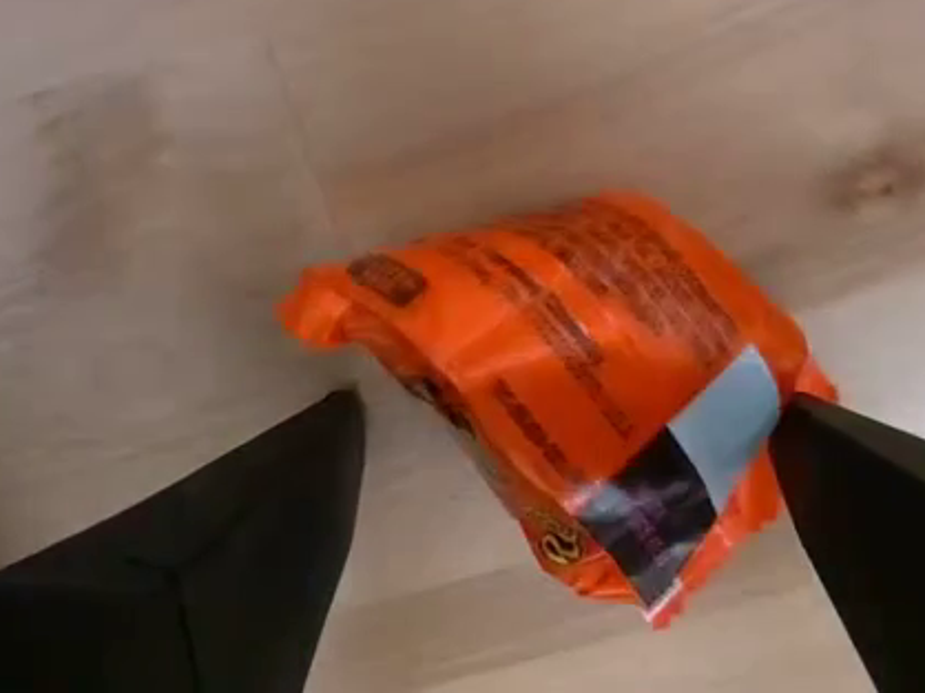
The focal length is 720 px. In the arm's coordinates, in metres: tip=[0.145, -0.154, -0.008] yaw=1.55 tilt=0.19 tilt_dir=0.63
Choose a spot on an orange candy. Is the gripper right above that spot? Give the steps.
Orange candy: pixel (558, 395)
Spot straight below the gripper: (565, 427)
Error right in the picture ≈ -0.005 m
Error up in the picture ≈ 0.022 m
Picture right, in the arm's axes = (cos(yaw), sin(yaw)) = (cos(1.55), sin(1.55)) = (0.021, 1.000)
Picture up, in the arm's axes = (-sin(yaw), cos(yaw)) = (-1.000, 0.021)
Move = error right × picture right + error up × picture up = -0.005 × (0.021, 1.000) + 0.022 × (-1.000, 0.021) = (-0.022, -0.005) m
Target = tip + move = (0.145, -0.154) + (-0.022, -0.005) = (0.123, -0.159) m
Length of the move = √((-0.022)² + (-0.005)²) = 0.023 m
Lined up (within 0.02 m)? 0.023 ≥ 0.02, so no
